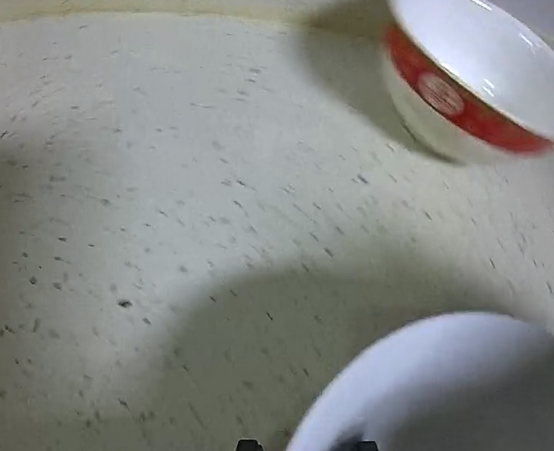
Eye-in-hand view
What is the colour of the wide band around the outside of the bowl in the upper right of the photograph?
Red
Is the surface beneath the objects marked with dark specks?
Yes, it is.
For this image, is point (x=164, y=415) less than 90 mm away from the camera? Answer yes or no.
no
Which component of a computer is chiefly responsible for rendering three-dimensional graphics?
The graphics processing unit (GPU)
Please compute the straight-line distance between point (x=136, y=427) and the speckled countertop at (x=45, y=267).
about 61 mm
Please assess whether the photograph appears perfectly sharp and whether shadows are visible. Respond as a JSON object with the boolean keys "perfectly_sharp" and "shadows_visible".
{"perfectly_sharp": false, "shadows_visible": true}
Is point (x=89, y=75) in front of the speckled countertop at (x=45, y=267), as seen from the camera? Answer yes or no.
no
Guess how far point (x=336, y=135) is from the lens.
about 200 mm
